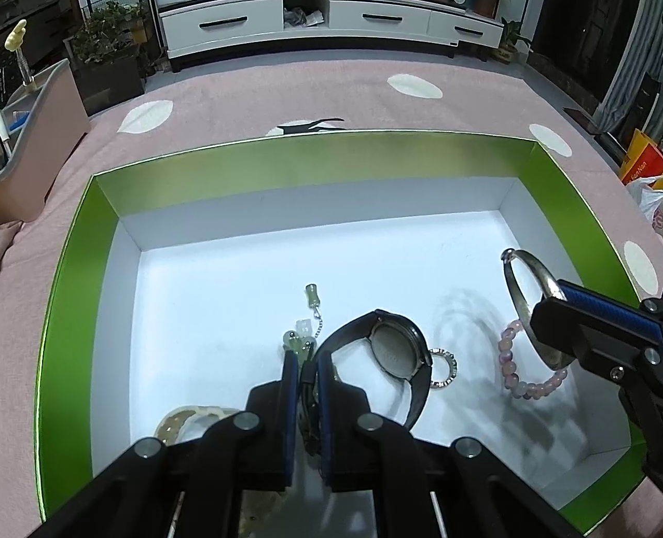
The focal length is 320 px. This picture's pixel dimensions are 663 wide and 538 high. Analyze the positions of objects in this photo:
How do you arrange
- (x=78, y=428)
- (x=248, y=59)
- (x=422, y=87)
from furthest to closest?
(x=248, y=59), (x=422, y=87), (x=78, y=428)

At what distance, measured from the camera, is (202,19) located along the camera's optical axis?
1.082 meters

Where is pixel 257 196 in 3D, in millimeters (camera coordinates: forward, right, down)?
(171, -41, -40)

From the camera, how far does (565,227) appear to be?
16.1 centimetres

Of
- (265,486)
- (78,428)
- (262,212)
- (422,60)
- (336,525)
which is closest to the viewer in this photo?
(265,486)

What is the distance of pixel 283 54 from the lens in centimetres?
138.6

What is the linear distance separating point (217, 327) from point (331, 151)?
11.2cm

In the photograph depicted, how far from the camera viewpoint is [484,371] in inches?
6.32

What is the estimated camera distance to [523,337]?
0.564 feet

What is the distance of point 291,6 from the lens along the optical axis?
1.231 metres

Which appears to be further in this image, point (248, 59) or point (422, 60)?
point (422, 60)

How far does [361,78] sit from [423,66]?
0.113 metres

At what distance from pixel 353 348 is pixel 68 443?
5.68 inches

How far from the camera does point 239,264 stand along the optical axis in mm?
186

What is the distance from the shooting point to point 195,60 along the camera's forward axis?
4.220ft

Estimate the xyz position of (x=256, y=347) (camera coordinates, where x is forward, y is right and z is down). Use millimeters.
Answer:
(160, -39, 41)

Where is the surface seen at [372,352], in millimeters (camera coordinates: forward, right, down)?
(155, 21, 41)

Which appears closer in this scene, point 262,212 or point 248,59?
point 262,212

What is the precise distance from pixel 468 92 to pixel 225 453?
0.457 m

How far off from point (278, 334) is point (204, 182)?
90 mm

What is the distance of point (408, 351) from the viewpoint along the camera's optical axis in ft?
0.462

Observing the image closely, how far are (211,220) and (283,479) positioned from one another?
15.2 centimetres

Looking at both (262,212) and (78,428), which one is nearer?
(78,428)
